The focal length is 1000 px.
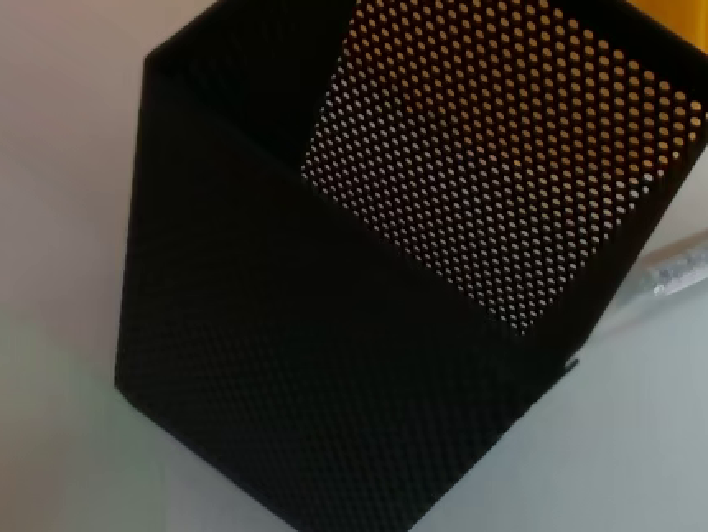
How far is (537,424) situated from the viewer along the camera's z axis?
0.249 m

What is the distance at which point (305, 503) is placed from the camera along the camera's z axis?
0.208 meters

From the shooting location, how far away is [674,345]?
0.270 meters

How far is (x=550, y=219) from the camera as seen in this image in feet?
0.698

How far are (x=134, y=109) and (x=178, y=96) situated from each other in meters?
0.136

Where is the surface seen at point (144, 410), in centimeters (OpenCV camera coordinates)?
(-4.7, 3.2, 22.5)

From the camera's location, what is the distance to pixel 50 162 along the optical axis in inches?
10.10

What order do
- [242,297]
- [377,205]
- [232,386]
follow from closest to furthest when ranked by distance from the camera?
1. [242,297]
2. [232,386]
3. [377,205]

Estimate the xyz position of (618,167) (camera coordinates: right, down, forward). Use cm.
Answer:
(5.1, -1.9, 19.3)

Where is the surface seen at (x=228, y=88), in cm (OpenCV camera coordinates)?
(-2.1, -2.9, 16.8)

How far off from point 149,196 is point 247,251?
1.9cm

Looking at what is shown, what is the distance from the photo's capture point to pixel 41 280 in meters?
0.239

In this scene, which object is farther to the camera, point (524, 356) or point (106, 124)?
point (106, 124)

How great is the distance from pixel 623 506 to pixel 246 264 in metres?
0.132

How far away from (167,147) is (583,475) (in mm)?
145

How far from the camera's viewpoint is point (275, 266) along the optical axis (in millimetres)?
154

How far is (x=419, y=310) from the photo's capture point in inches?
5.48

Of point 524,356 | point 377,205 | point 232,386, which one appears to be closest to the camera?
point 524,356

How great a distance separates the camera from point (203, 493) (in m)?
0.222

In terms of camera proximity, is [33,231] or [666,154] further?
[33,231]

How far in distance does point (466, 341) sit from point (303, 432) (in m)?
0.058

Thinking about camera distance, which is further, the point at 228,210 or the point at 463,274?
the point at 463,274

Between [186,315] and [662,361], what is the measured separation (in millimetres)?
143
